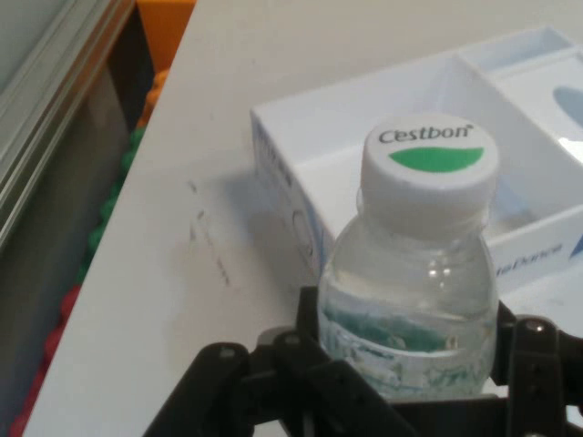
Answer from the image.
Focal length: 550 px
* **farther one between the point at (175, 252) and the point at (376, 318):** the point at (175, 252)
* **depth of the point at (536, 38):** 52.3cm
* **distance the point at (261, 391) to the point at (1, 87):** 65.5cm
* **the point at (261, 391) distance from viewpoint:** 13.2cm
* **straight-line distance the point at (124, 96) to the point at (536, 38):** 79.1cm
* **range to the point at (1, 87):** 65.8cm
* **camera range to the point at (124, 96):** 108.1cm
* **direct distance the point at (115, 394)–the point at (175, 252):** 12.1cm
